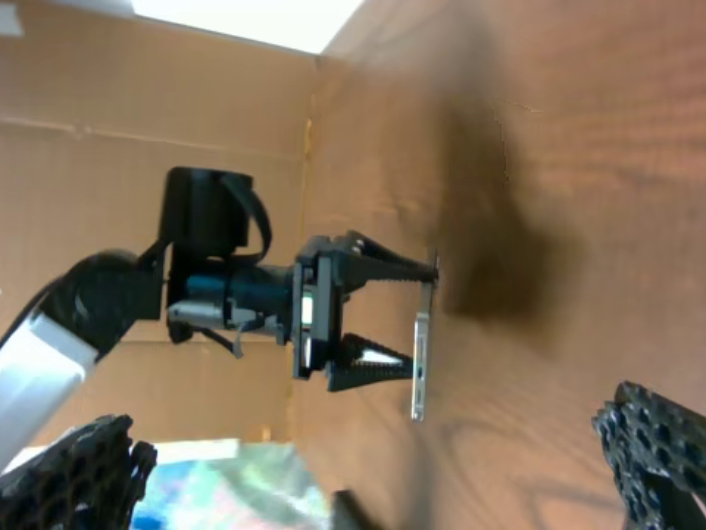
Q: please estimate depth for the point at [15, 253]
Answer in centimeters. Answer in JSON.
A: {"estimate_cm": 83.0}
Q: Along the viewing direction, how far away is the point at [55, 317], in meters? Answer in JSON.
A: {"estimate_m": 0.319}
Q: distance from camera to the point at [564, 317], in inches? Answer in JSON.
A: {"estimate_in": 12.8}
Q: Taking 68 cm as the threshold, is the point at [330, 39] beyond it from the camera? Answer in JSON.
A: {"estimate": true}
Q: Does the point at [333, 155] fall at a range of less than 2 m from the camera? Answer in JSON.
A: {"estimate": true}
